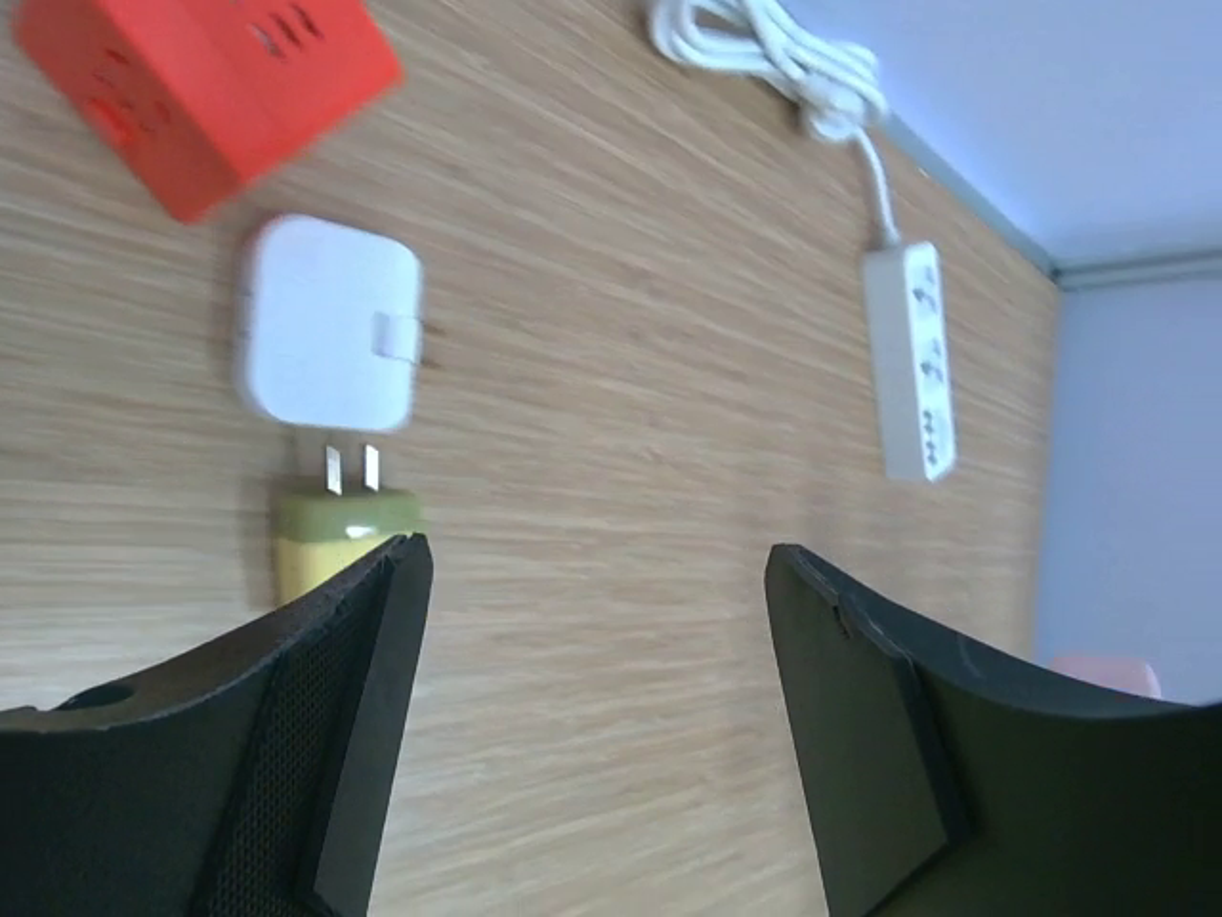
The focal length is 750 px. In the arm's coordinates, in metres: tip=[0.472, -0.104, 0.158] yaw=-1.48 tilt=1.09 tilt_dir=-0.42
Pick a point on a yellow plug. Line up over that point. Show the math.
Yellow plug: pixel (350, 526)
Where the gripper would land: (343, 522)
Gap right in the image ≈ 0.003 m
Gap up in the image ≈ -0.001 m
Image right, in the arm's axes = (cos(yaw), sin(yaw)) = (cos(-1.48), sin(-1.48)) = (0.091, -0.996)
Image up, in the arm's axes = (-sin(yaw), cos(yaw)) = (0.996, 0.091)
Move = gap right × image right + gap up × image up = 0.003 × (0.091, -0.996) + (-0.001) × (0.996, 0.091) = (-0.001, -0.003) m
Target = tip + move = (0.472, -0.104) + (-0.001, -0.003) = (0.471, -0.107) m
Length of the move = √((-0.001)² + (-0.003)²) = 0.003 m
Already lined up (within 0.02 m)? 0.003 < 0.02, so yes
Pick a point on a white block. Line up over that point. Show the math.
White block: pixel (329, 321)
Where the gripper would land: (343, 522)
Gap right in the image ≈ -0.001 m
Gap up in the image ≈ 0.062 m
Image right, in the arm's axes = (cos(yaw), sin(yaw)) = (cos(-1.48), sin(-1.48)) = (0.091, -0.996)
Image up, in the arm's axes = (-sin(yaw), cos(yaw)) = (0.996, 0.091)
Move = gap right × image right + gap up × image up = -0.001 × (0.091, -0.996) + 0.062 × (0.996, 0.091) = (0.062, 0.007) m
Target = tip + move = (0.472, -0.104) + (0.062, 0.007) = (0.534, -0.097) m
Length of the move = √(0.062² + 0.007²) = 0.062 m
Already lined up (within 0.02 m)? 0.062 ≥ 0.02, so no
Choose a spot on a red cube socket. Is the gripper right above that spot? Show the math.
Red cube socket: pixel (201, 85)
Where the gripper would land: (343, 522)
Gap right in the image ≈ -0.052 m
Gap up in the image ≈ 0.105 m
Image right, in the arm's axes = (cos(yaw), sin(yaw)) = (cos(-1.48), sin(-1.48)) = (0.091, -0.996)
Image up, in the arm's axes = (-sin(yaw), cos(yaw)) = (0.996, 0.091)
Move = gap right × image right + gap up × image up = -0.052 × (0.091, -0.996) + 0.105 × (0.996, 0.091) = (0.100, 0.061) m
Target = tip + move = (0.472, -0.104) + (0.100, 0.061) = (0.572, -0.043) m
Length of the move = √(0.100² + 0.061²) = 0.117 m
Lined up (within 0.02 m)? 0.117 ≥ 0.02, so no
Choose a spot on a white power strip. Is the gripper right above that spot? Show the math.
White power strip: pixel (909, 365)
Where the gripper would land: (343, 522)
Gap right in the image ≈ 0.380 m
Gap up in the image ≈ 0.084 m
Image right, in the arm's axes = (cos(yaw), sin(yaw)) = (cos(-1.48), sin(-1.48)) = (0.091, -0.996)
Image up, in the arm's axes = (-sin(yaw), cos(yaw)) = (0.996, 0.091)
Move = gap right × image right + gap up × image up = 0.380 × (0.091, -0.996) + 0.084 × (0.996, 0.091) = (0.118, -0.371) m
Target = tip + move = (0.472, -0.104) + (0.118, -0.371) = (0.590, -0.475) m
Length of the move = √(0.118² + (-0.371)²) = 0.389 m
Lined up (within 0.02 m)? 0.389 ≥ 0.02, so no
